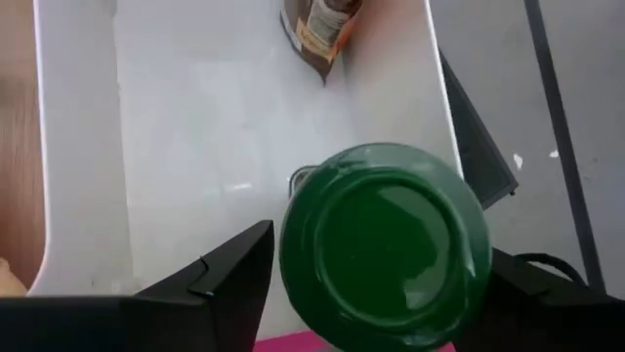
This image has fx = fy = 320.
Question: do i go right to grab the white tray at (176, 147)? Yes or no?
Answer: no

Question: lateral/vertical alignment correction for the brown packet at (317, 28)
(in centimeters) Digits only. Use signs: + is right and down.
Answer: (-0.9, -6.9)

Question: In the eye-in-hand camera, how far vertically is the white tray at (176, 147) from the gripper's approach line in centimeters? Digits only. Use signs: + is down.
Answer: -1.4

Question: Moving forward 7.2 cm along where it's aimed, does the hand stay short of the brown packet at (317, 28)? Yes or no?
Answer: no

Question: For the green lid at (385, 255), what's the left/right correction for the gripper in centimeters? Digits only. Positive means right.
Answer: 0.4

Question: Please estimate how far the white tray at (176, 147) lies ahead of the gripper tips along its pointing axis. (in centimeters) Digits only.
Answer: 6.1

